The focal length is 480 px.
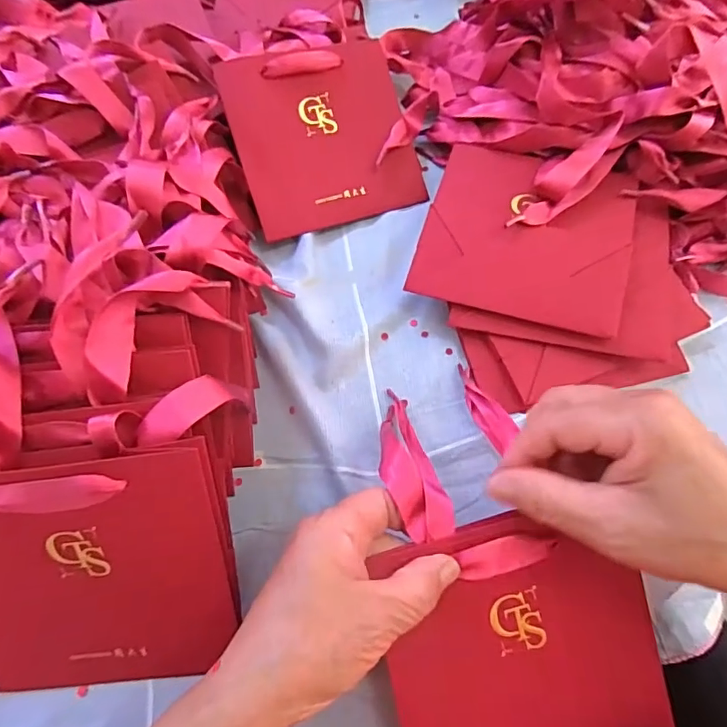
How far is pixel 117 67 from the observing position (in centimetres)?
36.7

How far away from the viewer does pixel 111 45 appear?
34.3cm

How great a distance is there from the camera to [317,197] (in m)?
0.386

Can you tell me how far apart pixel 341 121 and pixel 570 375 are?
0.267 meters

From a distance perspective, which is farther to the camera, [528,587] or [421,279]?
[421,279]

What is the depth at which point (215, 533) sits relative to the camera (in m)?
0.236

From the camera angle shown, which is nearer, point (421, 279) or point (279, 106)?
point (421, 279)

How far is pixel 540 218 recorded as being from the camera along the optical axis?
13.44 inches

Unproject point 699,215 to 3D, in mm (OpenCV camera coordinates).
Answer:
(241, -106, 346)

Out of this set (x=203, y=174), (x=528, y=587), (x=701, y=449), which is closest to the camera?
(x=701, y=449)

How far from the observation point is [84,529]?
23.3 cm

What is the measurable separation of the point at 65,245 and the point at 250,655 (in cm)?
22.3

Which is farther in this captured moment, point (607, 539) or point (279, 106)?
point (279, 106)

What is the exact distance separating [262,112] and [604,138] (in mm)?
254

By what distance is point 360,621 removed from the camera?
200 millimetres

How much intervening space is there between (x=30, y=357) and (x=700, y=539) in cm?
31.8

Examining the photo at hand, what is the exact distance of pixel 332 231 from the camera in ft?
1.286

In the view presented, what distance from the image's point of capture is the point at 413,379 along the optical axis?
0.334 m

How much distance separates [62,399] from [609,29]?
1.428ft

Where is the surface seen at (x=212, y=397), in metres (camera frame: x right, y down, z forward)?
(-0.077, 0.017, 0.245)

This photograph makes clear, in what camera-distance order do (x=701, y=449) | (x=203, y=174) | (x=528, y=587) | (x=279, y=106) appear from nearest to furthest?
1. (x=701, y=449)
2. (x=528, y=587)
3. (x=203, y=174)
4. (x=279, y=106)

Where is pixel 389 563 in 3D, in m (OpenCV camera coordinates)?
(0.013, 0.098, 0.237)

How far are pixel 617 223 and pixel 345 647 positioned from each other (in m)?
0.314
